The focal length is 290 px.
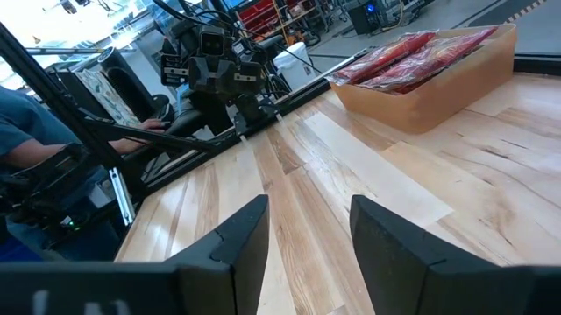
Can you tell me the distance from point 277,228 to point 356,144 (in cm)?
18.6

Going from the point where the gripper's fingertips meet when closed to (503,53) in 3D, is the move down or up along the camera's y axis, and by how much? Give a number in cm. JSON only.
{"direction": "up", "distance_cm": 16.3}

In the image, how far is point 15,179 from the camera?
0.70 metres

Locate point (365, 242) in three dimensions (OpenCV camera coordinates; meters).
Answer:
(0.026, 0.026, 0.088)

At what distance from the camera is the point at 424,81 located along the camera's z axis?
15.03 inches

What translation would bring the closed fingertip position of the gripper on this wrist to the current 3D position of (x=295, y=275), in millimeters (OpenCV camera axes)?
(4, 104, 187)

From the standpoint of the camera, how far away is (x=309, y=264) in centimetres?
30.0

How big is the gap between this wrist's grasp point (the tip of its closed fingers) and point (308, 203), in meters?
0.28

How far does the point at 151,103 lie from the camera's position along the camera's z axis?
59.90 inches

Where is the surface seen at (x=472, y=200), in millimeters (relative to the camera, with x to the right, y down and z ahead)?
(180, 40, 267)

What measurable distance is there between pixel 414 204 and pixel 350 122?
0.835 feet

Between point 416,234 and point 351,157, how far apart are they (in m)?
0.36

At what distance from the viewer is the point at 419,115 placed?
389 millimetres

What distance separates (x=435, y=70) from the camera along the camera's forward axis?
37.7cm

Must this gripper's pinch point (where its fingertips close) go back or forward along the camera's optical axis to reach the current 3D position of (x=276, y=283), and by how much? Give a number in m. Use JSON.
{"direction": "forward", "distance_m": 0.191}

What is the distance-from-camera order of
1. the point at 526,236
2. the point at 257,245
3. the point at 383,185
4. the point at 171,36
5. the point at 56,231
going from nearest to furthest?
the point at 257,245 → the point at 526,236 → the point at 383,185 → the point at 171,36 → the point at 56,231

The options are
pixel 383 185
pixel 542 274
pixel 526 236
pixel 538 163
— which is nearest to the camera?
pixel 542 274

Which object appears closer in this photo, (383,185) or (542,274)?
(542,274)

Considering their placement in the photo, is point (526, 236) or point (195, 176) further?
point (195, 176)

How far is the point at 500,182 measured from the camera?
267mm

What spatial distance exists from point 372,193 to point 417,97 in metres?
0.15

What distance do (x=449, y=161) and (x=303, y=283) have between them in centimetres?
21.4

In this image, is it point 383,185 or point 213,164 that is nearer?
point 383,185

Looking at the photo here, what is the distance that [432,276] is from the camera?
0.182ft

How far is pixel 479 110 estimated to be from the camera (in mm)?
370

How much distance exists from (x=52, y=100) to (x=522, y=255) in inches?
31.74

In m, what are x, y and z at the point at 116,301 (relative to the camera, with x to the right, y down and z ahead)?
(-0.021, 0.018, 0.035)
